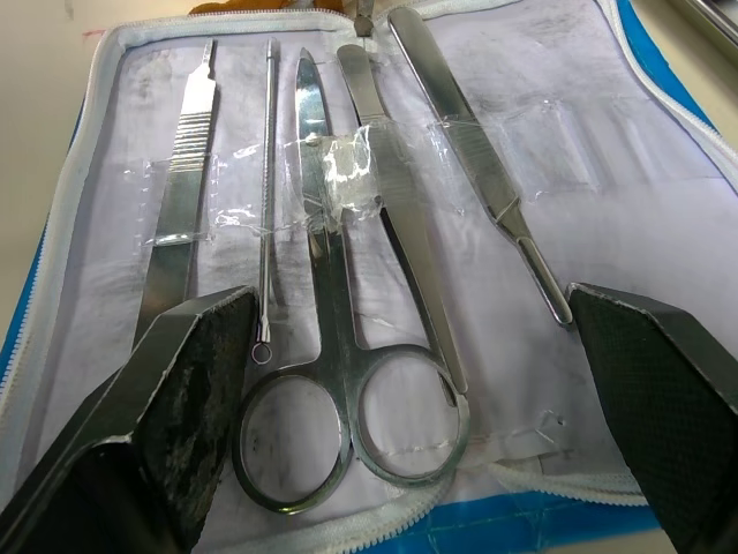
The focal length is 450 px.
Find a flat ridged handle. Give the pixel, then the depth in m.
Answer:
(186, 195), 0.120 m

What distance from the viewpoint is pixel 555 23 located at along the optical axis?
0.153 metres

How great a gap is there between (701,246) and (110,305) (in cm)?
13.9

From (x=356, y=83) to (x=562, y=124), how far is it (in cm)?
6.2

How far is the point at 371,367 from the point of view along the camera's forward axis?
9.6 centimetres

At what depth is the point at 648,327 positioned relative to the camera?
7.1cm

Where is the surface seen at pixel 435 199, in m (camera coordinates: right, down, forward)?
(0.017, -0.019, 0.116)

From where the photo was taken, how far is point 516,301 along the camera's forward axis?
0.338 ft

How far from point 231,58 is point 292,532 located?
140 mm

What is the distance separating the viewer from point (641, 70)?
0.139 m

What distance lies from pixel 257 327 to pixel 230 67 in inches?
3.66

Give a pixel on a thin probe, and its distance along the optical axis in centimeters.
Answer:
[268, 195], 12.0 centimeters

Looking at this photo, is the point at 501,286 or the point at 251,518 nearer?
the point at 251,518

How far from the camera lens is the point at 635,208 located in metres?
0.112

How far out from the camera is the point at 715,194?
0.113 metres

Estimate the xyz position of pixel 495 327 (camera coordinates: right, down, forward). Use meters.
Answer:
(0.028, 0.012, 0.100)

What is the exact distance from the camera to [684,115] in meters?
0.126

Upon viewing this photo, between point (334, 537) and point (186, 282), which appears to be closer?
point (334, 537)
